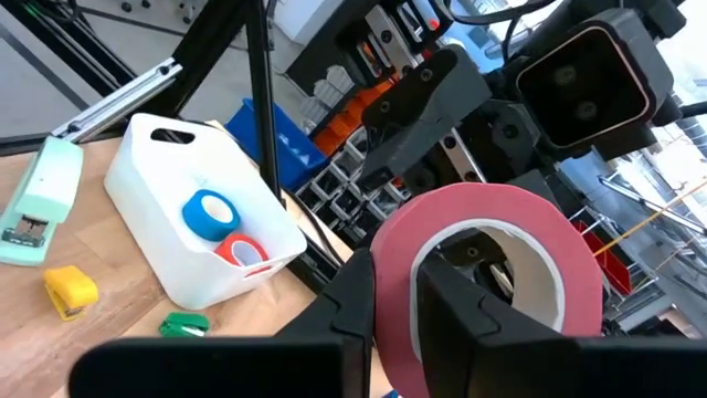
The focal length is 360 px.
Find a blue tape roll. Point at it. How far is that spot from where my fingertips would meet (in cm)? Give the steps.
Where the fingertips would meet: pixel (390, 261), depth ≈ 10.9 cm
Blue tape roll: pixel (212, 219), depth ≈ 37.8 cm
Forward = object depth - fingertip depth = 37.8 - 10.9 = 26.9 cm
Right of the fingertips ≈ -16.3 cm
Down from the fingertips ≈ 0.1 cm
Straight-line distance = √(forward² + right² + down²) = √(26.9² + (-16.3)² + 0.1²) = 31.5 cm
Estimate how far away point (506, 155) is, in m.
0.18
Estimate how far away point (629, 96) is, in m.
0.16
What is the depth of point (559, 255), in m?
0.10
